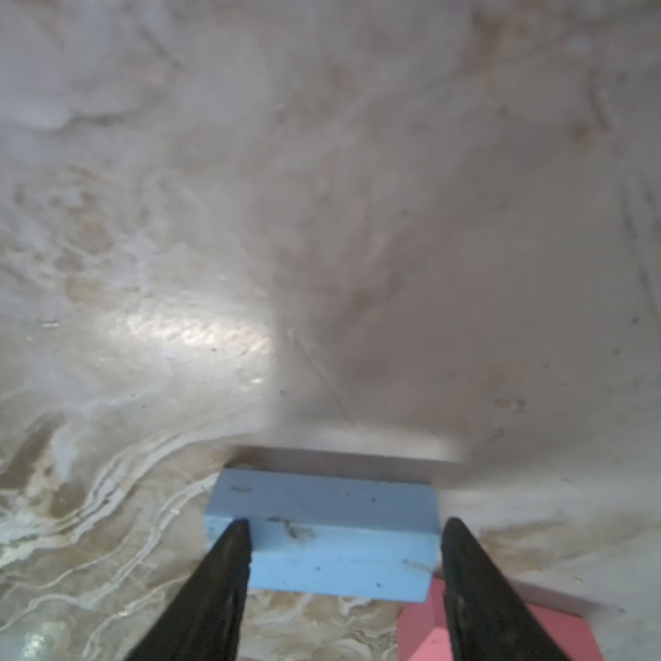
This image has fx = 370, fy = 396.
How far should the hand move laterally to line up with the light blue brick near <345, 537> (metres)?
Left: 0.001 meters.

